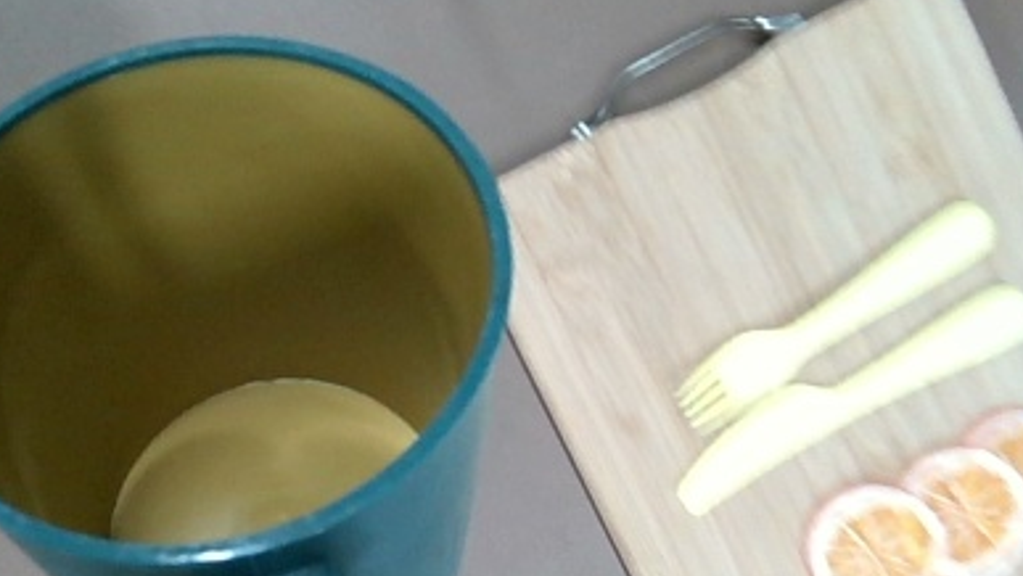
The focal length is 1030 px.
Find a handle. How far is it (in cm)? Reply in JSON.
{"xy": [955, 233], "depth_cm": 44.3}
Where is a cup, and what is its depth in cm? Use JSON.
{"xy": [191, 313], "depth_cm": 19.6}
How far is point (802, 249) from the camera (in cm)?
44.6
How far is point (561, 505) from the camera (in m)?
0.464
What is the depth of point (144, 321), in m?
0.190
